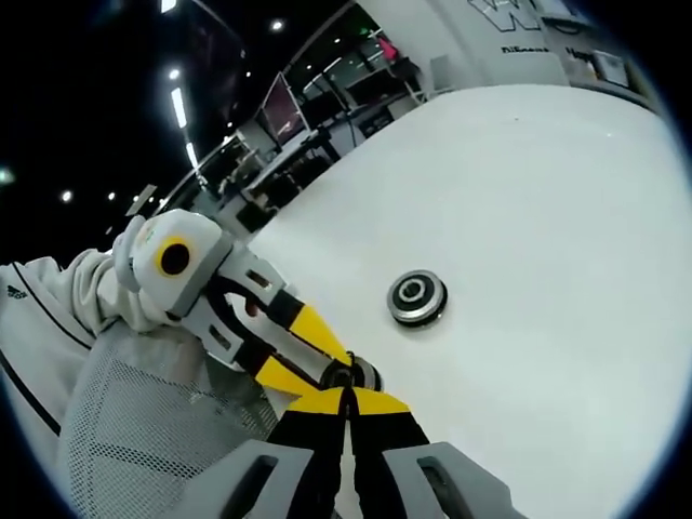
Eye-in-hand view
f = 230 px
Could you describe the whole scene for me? Two grippers with yellow-and-black fingertips meet near the edge of a white tabletop, around a small round part, while a similar round metal-and-black part lies nearby on the table. A person's light-coloured sleeve and a mesh surface are visible at the lower left. Behind the table is a dim indoor space with ceiling lights, desks and screens.
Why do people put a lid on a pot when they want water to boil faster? The lid traps heat and steam, so less energy escapes and the water heats up more quickly.
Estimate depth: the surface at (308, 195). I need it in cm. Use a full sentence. In camera coordinates, the surface at (308, 195) has a depth of 53.2 cm.
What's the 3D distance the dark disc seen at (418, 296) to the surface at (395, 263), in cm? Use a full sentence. The actual distance between the dark disc seen at (418, 296) and the surface at (395, 263) is close to 7.0 cm.
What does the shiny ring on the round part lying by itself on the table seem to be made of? Metal, by the look of it
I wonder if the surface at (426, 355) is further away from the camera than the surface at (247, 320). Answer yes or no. No.
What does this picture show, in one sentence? It shows a wide-angle view of two yellow-tipped grippers coming together over a small round part at a white table, with another round part close by.
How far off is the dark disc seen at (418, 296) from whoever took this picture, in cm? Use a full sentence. The z-distance from the camera to the dark disc seen at (418, 296) is 14.8 cm.
